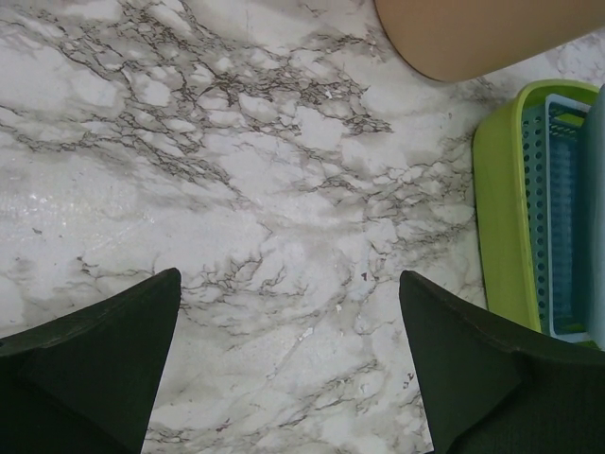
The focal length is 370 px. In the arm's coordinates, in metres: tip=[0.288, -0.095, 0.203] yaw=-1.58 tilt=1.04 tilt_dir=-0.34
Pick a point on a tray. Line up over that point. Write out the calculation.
Tray: pixel (496, 218)
Where the gripper would land: (187, 269)
Gap right in the image ~ 0.359 m
Gap up in the image ~ 0.060 m
Image right, in the arm's axes = (cos(yaw), sin(yaw)) = (cos(-1.58), sin(-1.58)) = (-0.009, -1.000)
Image up, in the arm's axes = (-sin(yaw), cos(yaw)) = (1.000, -0.009)
Move = gap right * image right + gap up * image up = 0.359 * (-0.009, -1.000) + 0.060 * (1.000, -0.009) = (0.057, -0.360) m
New position = tip + move = (0.288, -0.095) + (0.057, -0.360) = (0.345, -0.455) m
Length of the move = sqrt(0.057**2 + (-0.360)**2) = 0.364 m
Lined up before the move (within 0.02 m)? 0.364 >= 0.02, so no
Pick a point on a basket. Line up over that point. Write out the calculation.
Basket: pixel (558, 218)
Where the gripper would land: (187, 269)
Gap right in the image ~ 0.405 m
Gap up in the image ~ 0.059 m
Image right, in the arm's axes = (cos(yaw), sin(yaw)) = (cos(-1.58), sin(-1.58)) = (-0.009, -1.000)
Image up, in the arm's axes = (-sin(yaw), cos(yaw)) = (1.000, -0.009)
Move = gap right * image right + gap up * image up = 0.405 * (-0.009, -1.000) + 0.059 * (1.000, -0.009) = (0.055, -0.406) m
New position = tip + move = (0.288, -0.095) + (0.055, -0.406) = (0.343, -0.501) m
Length of the move = sqrt(0.055**2 + (-0.406)**2) = 0.410 m
Lined up before the move (within 0.02 m)? 0.410 >= 0.02, so no
